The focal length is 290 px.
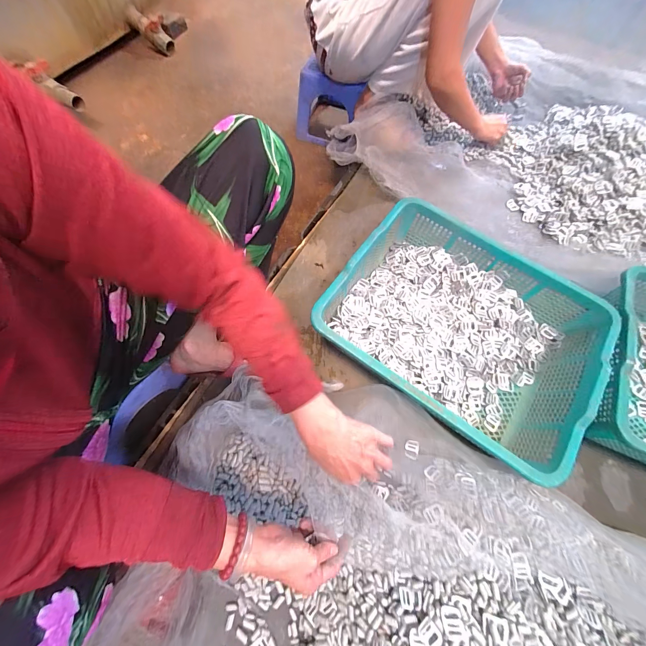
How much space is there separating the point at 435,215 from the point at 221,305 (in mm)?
524

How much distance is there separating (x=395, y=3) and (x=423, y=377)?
2.717 ft

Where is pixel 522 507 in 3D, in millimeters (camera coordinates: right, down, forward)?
(342, 316, 496)

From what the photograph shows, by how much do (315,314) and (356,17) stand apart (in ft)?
2.390

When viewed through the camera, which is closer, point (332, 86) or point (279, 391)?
point (279, 391)

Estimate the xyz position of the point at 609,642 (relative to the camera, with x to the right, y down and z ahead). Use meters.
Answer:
(0.415, 0.462, 0.420)

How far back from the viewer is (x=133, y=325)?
0.388 m

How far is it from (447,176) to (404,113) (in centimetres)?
21.6

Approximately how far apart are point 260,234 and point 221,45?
146.2cm

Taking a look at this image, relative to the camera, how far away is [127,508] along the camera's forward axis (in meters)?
0.295

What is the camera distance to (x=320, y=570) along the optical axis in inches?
14.06

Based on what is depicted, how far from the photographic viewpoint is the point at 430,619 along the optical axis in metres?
0.398

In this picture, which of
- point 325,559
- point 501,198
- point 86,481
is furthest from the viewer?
point 501,198

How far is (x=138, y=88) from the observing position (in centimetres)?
113.8

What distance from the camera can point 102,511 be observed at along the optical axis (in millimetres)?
284

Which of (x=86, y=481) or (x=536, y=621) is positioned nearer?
(x=86, y=481)

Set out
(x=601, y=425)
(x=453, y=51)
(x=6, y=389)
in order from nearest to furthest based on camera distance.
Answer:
(x=6, y=389) → (x=601, y=425) → (x=453, y=51)

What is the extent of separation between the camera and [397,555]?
460mm

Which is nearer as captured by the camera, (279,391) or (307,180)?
(279,391)

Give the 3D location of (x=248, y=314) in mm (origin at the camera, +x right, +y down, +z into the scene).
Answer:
(-80, -9, 309)

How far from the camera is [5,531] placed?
224 mm

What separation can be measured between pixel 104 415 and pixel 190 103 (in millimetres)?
1245

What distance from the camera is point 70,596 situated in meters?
0.273
